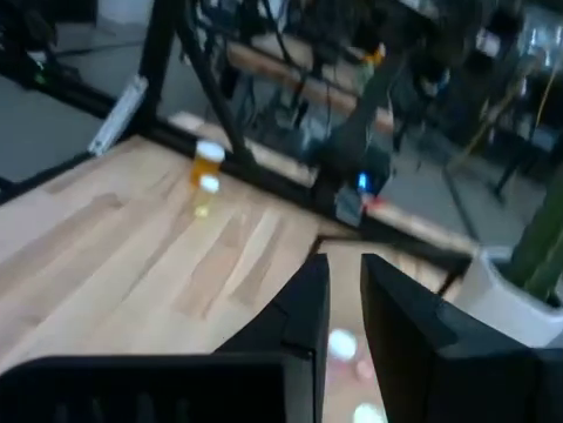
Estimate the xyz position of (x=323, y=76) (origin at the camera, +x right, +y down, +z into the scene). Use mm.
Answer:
(191, -606, 1699)

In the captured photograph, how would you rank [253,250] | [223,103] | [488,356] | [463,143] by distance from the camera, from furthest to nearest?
[463,143], [223,103], [253,250], [488,356]

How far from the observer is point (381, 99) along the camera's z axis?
623 mm

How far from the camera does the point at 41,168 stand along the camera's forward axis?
1.801 ft

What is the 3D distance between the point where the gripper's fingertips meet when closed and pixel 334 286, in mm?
471

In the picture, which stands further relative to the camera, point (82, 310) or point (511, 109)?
point (511, 109)

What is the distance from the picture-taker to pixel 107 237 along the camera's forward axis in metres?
0.487

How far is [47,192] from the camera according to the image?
51.6 centimetres

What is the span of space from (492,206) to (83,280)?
4.074m

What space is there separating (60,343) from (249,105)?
153.0 cm

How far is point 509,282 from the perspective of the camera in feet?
1.610

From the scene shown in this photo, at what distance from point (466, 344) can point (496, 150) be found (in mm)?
4586

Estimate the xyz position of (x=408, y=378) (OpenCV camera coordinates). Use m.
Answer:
(0.024, 0.032, 0.070)

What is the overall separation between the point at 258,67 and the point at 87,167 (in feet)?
4.033

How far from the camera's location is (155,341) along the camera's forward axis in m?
0.394

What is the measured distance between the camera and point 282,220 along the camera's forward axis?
66.4cm

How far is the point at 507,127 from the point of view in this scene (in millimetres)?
3812

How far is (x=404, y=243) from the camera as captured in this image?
0.720 meters

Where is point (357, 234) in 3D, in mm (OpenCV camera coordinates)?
(145, 43, 713)

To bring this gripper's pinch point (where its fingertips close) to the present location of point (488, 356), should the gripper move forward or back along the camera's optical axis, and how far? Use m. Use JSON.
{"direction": "back", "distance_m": 0.056}

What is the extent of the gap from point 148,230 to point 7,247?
14.9cm

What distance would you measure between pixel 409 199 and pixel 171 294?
3.005 meters

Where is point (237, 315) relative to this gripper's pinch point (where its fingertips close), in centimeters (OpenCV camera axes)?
(-7.1, 10.5, 35.0)

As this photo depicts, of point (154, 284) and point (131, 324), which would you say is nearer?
point (131, 324)

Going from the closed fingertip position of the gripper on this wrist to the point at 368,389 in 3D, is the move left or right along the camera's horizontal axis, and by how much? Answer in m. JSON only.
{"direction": "right", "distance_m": 0.068}

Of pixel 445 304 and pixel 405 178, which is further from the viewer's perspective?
pixel 405 178

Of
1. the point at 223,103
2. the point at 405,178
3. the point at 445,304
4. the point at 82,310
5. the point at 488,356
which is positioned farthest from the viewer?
the point at 405,178
